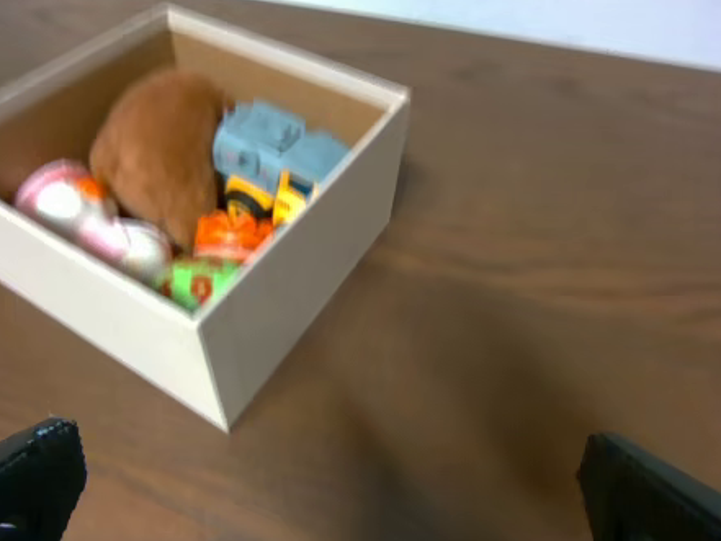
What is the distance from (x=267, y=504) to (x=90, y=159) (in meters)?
0.225

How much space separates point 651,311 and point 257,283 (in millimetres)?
262

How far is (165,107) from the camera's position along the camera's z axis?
30.3cm

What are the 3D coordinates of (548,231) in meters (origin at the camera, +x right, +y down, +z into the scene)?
(0.133, -0.028, 0.387)

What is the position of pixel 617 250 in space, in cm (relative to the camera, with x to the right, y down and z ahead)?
(17.8, -1.4, 38.1)

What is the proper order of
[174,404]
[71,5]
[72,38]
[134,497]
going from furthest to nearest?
[71,5] → [72,38] → [174,404] → [134,497]

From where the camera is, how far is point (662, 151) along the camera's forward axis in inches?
18.09

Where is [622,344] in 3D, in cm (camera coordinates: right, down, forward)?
(15.8, 4.5, 33.1)

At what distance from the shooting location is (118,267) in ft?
0.912

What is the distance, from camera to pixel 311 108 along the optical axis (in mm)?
335

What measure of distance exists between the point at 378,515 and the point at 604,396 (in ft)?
0.482

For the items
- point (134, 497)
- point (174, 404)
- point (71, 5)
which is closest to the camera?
point (134, 497)

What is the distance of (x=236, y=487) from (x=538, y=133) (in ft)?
1.216

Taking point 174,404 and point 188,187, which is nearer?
point 174,404

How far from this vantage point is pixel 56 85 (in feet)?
0.969

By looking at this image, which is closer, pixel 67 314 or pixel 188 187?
pixel 67 314

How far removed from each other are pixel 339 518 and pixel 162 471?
0.090m

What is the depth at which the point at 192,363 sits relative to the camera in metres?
0.225

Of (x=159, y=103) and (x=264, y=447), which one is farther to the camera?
(x=159, y=103)

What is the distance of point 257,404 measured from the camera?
0.934 ft

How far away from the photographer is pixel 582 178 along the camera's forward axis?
0.428 meters

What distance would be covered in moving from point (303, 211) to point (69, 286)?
0.118 metres

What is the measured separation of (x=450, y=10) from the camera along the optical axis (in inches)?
22.02
